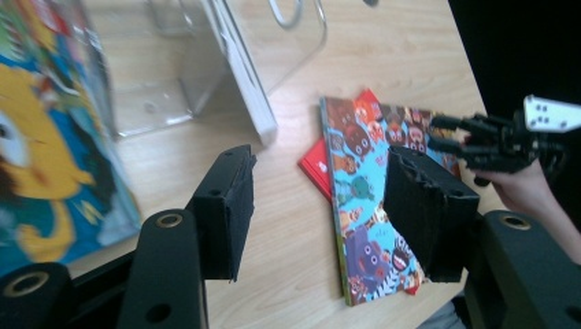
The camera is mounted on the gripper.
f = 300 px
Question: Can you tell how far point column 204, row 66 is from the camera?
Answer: 25.0 centimeters, roughly.

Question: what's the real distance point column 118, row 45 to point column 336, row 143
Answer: 26.0 centimeters or so.

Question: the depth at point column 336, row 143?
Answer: About 37.7 centimeters.

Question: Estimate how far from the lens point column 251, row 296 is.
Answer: Roughly 30.8 centimeters.

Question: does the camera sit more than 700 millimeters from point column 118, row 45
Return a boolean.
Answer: false

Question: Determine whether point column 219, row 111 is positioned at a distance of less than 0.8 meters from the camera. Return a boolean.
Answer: true

